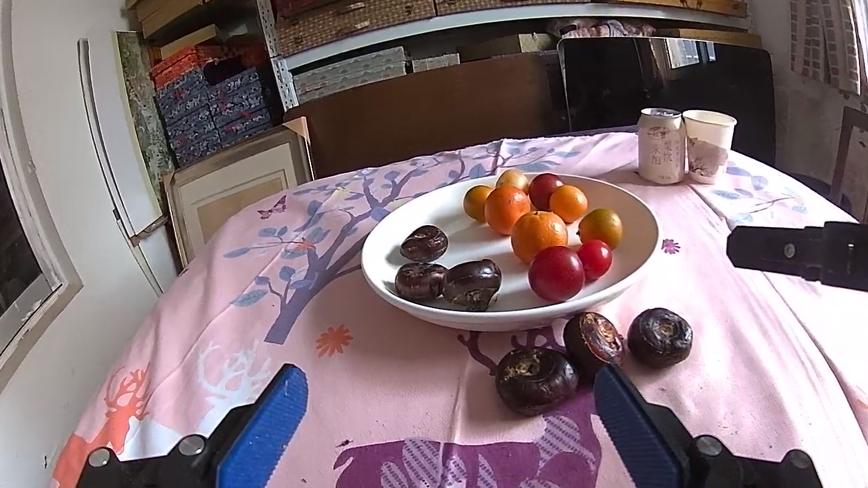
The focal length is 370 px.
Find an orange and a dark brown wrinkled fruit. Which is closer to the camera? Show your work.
Orange: pixel (540, 230), depth ≈ 27.8 cm
Dark brown wrinkled fruit: pixel (534, 381), depth ≈ 18.8 cm
Compare the depths: 18.8 < 27.8
Closer: dark brown wrinkled fruit
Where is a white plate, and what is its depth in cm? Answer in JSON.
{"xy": [470, 247], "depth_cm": 34.6}
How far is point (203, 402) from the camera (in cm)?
22.7
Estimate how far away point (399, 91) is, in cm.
110.7
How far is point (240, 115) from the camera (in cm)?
116.1
